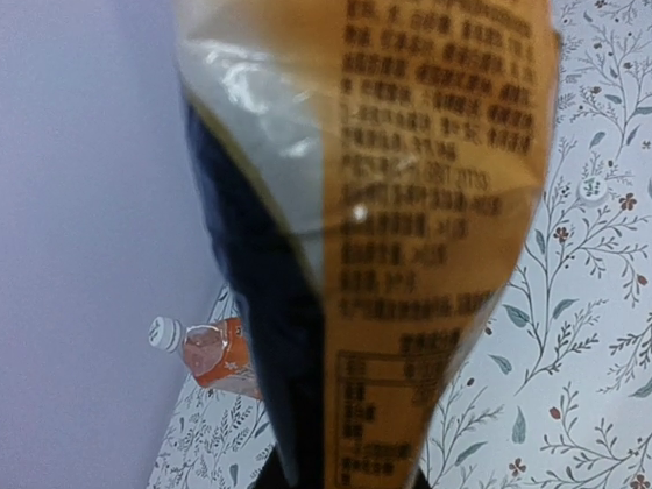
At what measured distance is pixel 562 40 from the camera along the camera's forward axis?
41.4 cm

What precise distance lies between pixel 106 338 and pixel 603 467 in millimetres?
654

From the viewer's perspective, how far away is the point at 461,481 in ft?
0.95

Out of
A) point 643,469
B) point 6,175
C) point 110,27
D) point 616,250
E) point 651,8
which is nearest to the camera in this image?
point 643,469

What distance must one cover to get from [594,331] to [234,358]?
1.039ft

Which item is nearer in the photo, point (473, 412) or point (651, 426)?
point (651, 426)

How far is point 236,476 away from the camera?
456 millimetres

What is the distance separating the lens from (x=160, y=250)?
61.8cm

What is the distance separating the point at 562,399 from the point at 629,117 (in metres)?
0.29

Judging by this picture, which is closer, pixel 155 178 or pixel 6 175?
pixel 6 175

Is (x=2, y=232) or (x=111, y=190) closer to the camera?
(x=2, y=232)

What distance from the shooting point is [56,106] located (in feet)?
1.58

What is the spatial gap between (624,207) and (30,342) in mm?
760

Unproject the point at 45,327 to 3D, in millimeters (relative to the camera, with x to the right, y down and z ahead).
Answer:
(-422, 128, 490)

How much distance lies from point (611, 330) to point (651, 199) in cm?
12.7

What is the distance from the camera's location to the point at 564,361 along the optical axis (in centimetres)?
27.9

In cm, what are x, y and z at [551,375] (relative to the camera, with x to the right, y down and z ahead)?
(18.6, 11.1, 28.2)

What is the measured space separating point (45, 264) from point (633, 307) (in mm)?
707

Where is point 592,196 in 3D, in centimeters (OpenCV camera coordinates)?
(25.4, -4.5, 31.9)

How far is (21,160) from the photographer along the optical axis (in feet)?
1.49

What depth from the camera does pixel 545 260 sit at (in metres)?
0.33

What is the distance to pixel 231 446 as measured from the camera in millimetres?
489

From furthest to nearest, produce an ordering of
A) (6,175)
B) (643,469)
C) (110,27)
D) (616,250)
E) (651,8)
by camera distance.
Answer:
(110,27), (6,175), (651,8), (616,250), (643,469)
